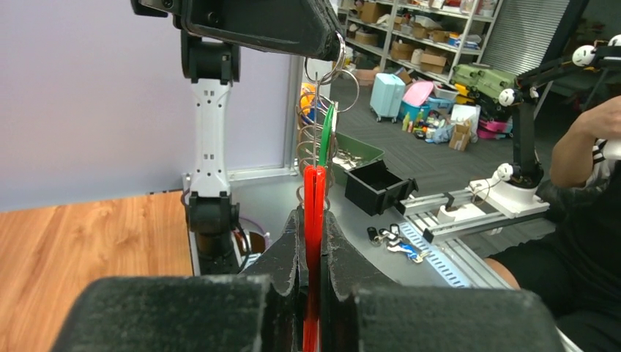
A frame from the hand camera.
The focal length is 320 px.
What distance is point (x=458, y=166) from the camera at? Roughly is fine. 10 feet
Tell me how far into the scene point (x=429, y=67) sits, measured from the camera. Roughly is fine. 14 feet
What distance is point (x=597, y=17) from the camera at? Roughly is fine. 12 feet
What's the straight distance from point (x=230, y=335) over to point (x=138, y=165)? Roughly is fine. 3 feet
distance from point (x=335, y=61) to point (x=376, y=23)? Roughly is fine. 19 feet
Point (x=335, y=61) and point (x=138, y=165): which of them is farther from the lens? point (x=138, y=165)
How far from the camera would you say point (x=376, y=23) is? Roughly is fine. 17 feet
